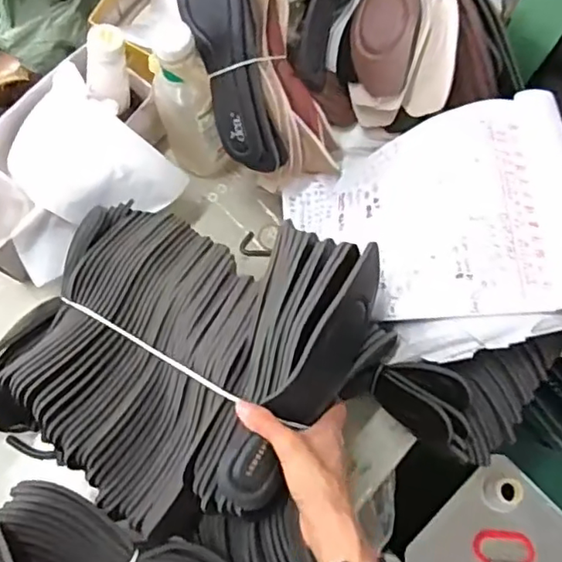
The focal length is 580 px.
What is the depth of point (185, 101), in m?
0.634
